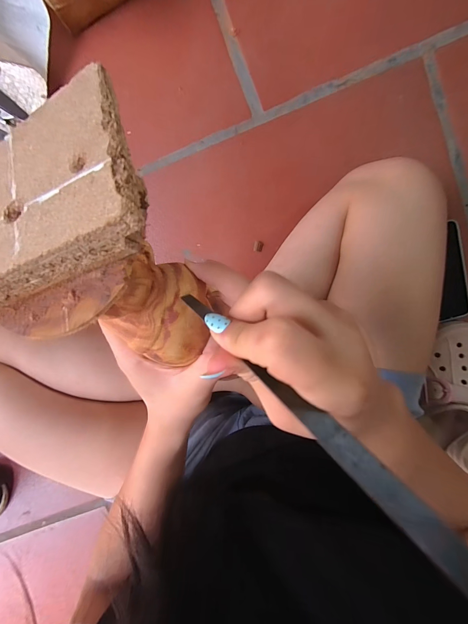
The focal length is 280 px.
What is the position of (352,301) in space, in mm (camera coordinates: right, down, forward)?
(139, -12, 326)

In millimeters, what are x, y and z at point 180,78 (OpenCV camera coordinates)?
(-83, -359, 428)

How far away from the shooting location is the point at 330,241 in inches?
13.44

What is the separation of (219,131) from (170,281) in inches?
15.53

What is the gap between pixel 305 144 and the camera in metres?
0.430

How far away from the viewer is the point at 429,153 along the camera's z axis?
434mm

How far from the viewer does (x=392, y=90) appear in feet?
1.393

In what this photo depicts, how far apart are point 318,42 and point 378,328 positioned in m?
0.445

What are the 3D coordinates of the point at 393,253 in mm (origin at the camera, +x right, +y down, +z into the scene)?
(177, -65, 309)

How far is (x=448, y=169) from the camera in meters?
0.438

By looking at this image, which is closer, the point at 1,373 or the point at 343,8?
the point at 1,373

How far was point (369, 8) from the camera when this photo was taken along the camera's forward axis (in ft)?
1.360

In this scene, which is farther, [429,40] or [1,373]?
[429,40]

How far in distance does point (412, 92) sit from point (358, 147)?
124mm

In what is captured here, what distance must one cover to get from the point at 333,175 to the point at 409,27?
0.241 meters

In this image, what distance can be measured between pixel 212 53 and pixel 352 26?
0.705 ft

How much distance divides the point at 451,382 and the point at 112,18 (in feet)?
2.463

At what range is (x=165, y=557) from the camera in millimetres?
208

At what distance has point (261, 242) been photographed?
454mm

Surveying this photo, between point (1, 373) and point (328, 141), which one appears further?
point (328, 141)

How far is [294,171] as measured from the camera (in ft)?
1.425
